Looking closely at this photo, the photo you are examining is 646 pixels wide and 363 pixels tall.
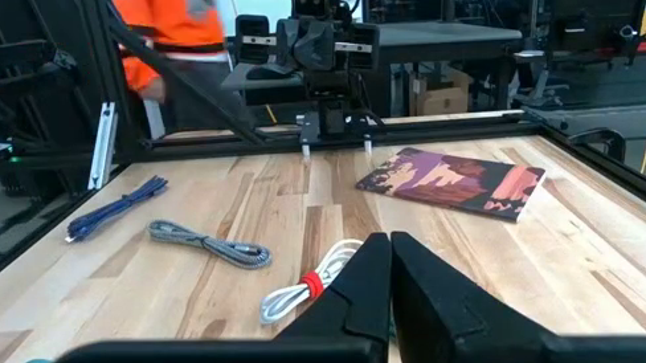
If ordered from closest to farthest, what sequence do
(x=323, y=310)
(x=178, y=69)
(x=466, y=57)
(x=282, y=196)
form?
(x=323, y=310), (x=282, y=196), (x=178, y=69), (x=466, y=57)

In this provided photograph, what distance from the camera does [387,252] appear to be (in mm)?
91

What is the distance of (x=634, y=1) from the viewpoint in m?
2.002

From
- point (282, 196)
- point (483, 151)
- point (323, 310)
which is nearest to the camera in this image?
point (323, 310)

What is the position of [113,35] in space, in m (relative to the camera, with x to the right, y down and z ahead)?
(-0.327, -0.229, 0.689)

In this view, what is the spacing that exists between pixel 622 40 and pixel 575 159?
1931 millimetres

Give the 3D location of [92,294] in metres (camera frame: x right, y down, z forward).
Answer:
(-0.214, 0.105, 0.415)

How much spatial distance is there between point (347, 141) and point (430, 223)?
295 mm

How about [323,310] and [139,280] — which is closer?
[323,310]

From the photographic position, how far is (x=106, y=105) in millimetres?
724

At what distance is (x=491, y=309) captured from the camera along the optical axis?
64mm

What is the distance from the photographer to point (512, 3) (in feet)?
10.915

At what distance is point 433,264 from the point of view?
0.083m

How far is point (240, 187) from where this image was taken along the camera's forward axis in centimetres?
62.5

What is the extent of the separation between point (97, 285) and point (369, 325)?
1.441 feet

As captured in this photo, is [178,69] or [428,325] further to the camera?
[178,69]

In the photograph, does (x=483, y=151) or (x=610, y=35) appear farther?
(x=610, y=35)

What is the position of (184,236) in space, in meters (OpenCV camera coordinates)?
(-0.151, 0.060, 0.483)

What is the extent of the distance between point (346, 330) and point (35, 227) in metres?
0.621

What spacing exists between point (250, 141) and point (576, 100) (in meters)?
3.529

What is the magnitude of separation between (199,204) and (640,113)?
3989 millimetres

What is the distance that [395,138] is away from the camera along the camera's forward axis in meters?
0.750

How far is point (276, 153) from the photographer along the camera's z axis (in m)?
0.758
